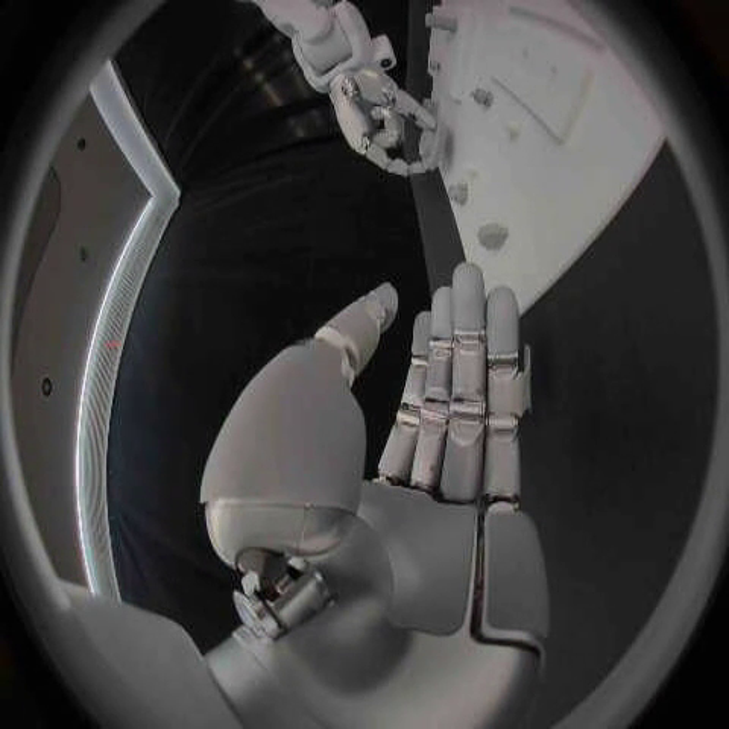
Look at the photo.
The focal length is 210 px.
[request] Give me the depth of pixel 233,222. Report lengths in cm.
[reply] 109.6 cm
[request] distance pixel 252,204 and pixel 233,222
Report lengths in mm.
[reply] 174 mm
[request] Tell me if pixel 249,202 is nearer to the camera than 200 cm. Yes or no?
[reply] yes
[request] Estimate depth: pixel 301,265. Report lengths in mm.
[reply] 905 mm
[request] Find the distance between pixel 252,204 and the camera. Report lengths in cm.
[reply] 114.5 cm
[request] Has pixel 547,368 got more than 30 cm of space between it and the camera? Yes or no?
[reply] no
